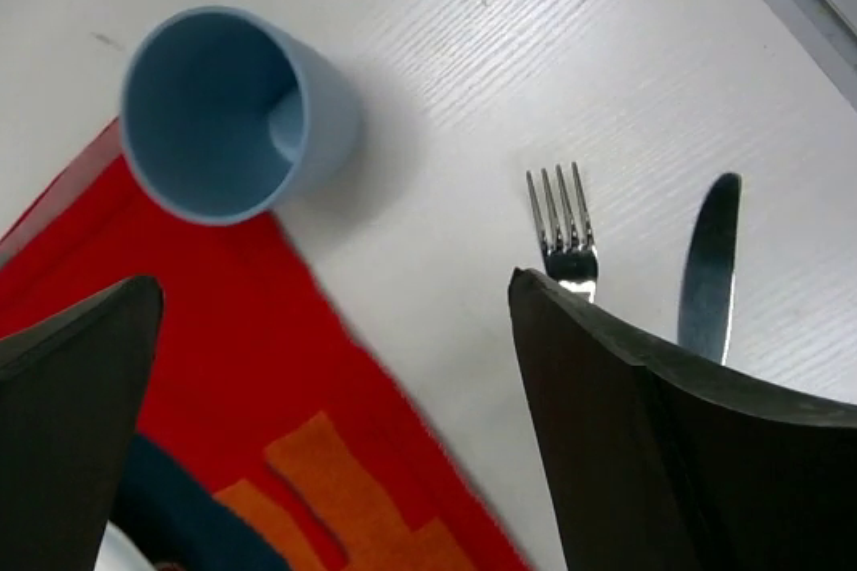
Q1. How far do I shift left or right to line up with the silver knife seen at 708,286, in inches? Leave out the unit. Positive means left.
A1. -6.4

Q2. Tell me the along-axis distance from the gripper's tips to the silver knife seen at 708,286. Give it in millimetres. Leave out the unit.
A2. 70

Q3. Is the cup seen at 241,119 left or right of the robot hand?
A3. left

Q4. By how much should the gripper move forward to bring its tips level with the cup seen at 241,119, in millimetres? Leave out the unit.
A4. 153

